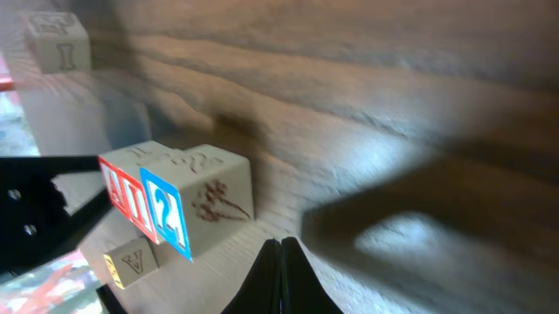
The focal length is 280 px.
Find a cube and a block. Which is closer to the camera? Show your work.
Cube: at (57, 35), depth ≈ 18.1 cm
Block: at (131, 260), depth ≈ 23.3 cm
Depths: 18.1 < 23.3
Closer to the camera: cube
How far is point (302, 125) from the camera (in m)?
0.083
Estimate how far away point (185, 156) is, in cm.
11.1
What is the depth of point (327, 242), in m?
0.091
